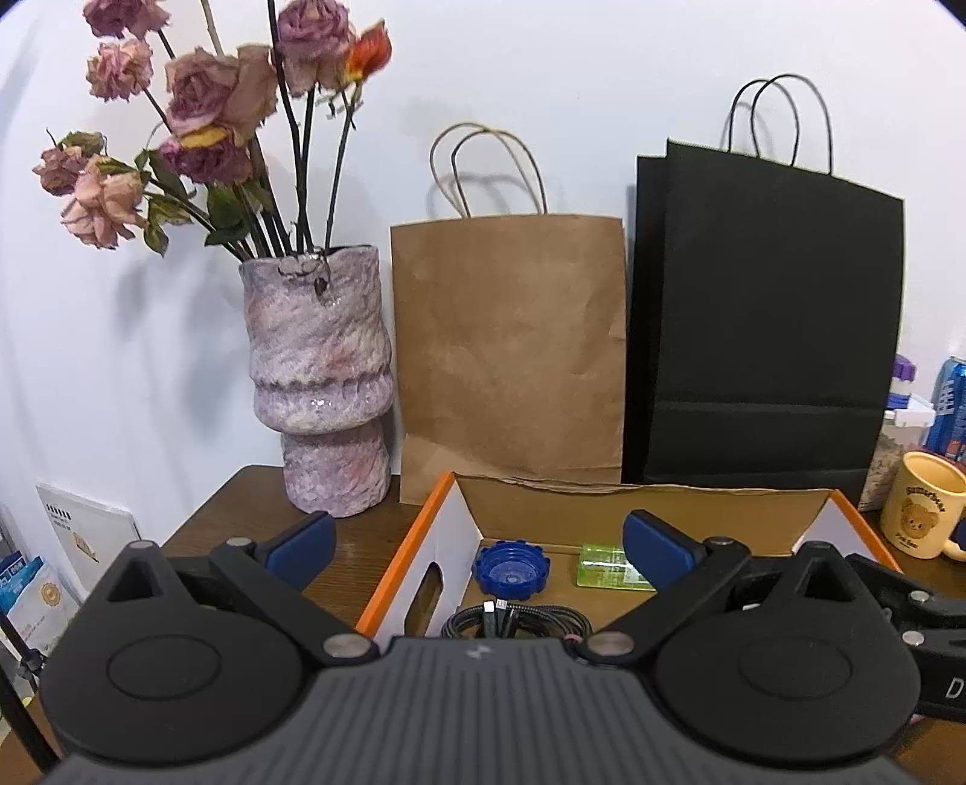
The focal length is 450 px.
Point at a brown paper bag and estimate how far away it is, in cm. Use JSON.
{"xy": [508, 306], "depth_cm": 36.7}
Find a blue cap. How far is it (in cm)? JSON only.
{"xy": [508, 570], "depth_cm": 30.7}
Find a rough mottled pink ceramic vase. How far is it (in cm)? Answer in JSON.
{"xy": [320, 350], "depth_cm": 33.4}
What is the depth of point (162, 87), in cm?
35.2
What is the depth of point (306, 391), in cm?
34.4
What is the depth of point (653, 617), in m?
0.07
